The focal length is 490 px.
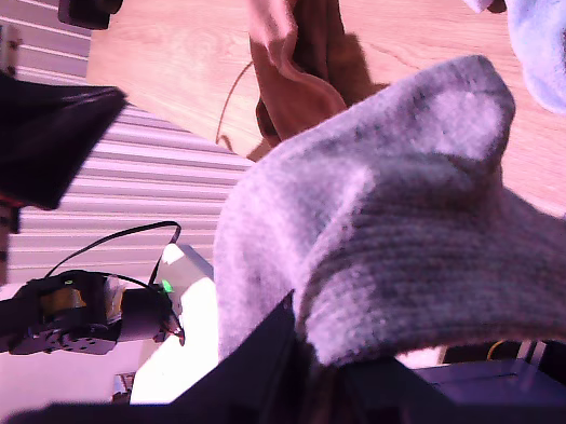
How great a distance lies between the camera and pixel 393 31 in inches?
13.25

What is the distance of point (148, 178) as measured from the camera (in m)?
1.21

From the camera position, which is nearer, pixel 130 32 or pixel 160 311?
pixel 160 311

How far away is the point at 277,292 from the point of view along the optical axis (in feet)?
0.42

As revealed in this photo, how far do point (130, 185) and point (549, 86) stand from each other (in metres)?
1.09

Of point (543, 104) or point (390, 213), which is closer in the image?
point (390, 213)

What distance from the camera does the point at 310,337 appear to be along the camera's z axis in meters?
0.10

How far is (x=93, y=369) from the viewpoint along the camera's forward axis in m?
1.51

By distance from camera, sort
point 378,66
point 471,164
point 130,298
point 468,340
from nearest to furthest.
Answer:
point 468,340 → point 471,164 → point 378,66 → point 130,298

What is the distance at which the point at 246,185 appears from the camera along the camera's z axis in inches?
5.24

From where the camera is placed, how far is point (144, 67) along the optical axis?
719mm

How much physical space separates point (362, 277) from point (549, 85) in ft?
0.59

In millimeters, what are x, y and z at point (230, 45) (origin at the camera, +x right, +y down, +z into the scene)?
(-56, -177, 521)

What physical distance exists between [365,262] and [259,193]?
41mm

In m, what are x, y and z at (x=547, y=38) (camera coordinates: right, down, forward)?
(0.115, -0.076, 0.209)

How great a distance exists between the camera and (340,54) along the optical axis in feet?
1.25

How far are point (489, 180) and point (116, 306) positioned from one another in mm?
518

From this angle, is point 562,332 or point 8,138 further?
point 8,138

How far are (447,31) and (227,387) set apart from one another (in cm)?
28.3

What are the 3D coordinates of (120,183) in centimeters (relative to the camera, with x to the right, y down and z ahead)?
(-38.8, -6.7, 118.4)

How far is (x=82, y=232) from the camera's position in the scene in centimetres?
117.6

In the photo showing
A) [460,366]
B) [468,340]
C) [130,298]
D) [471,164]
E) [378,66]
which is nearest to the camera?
[468,340]

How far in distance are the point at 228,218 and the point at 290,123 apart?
250 millimetres
